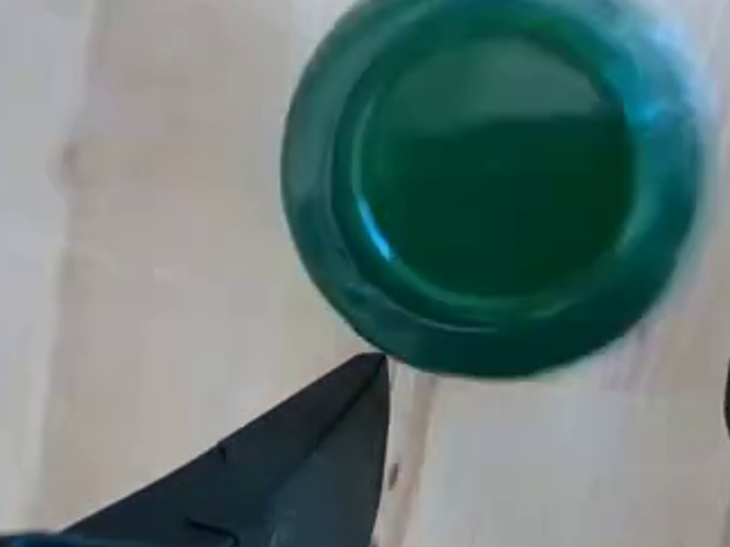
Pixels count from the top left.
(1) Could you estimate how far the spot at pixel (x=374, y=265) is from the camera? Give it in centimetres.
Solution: 7.6 cm
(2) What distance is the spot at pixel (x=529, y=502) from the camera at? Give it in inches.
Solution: 7.4 in
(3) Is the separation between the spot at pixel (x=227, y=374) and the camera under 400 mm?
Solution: yep
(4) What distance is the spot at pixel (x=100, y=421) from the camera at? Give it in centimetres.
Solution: 19.8 cm
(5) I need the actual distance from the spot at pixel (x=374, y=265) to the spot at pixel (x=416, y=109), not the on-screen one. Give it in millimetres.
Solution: 17 mm
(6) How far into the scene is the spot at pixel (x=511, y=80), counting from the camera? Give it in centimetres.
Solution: 7.4 cm
